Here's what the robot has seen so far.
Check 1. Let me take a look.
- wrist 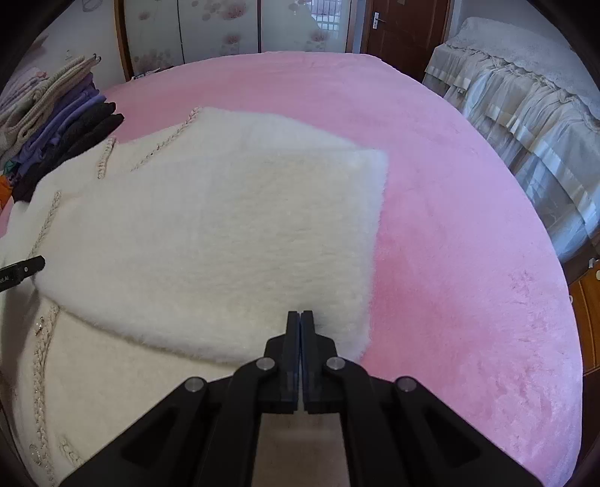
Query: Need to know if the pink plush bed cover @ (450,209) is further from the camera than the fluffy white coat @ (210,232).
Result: Yes
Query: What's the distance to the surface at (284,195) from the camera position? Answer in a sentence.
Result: The surface at (284,195) has a depth from the camera of 16.3 cm.
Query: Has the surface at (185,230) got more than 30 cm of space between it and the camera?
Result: No
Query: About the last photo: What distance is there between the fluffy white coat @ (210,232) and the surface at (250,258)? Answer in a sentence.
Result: The straight-line distance between the fluffy white coat @ (210,232) and the surface at (250,258) is 3.9 cm.
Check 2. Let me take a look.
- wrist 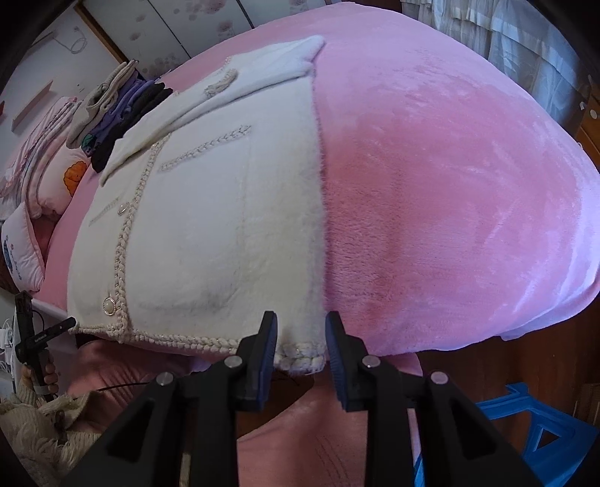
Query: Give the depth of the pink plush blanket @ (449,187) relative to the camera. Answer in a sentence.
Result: Relative to the camera, the pink plush blanket @ (449,187) sits at a depth of 13.0 cm.
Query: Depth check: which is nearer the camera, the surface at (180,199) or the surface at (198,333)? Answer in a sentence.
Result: Of the two, the surface at (180,199) and the surface at (198,333), the one nearest the camera is the surface at (198,333).
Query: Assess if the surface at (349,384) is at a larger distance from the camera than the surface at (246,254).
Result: No
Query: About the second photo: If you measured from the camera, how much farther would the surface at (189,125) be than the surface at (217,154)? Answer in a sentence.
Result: The distance from the camera to the surface at (189,125) exceeds that to the surface at (217,154) by 7.2 cm.
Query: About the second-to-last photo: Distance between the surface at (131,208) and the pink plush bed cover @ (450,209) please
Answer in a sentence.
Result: Measured point to point, the surface at (131,208) and the pink plush bed cover @ (450,209) are 29.8 cm apart.
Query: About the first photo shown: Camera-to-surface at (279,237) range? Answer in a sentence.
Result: The surface at (279,237) sits 14.4 cm from the camera.
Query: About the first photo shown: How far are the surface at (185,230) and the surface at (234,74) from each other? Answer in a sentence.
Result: A straight line from the surface at (185,230) to the surface at (234,74) would be 59.9 cm long.
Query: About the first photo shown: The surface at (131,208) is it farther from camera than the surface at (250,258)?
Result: Yes
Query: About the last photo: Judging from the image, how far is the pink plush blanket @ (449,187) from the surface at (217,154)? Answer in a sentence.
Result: The estimated distance from the surface at (217,154) to the pink plush blanket @ (449,187) is 21.5 cm.
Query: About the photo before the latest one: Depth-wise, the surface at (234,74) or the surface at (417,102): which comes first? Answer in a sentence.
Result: The nearer to the camera, of the surface at (234,74) and the surface at (417,102), is the surface at (417,102).
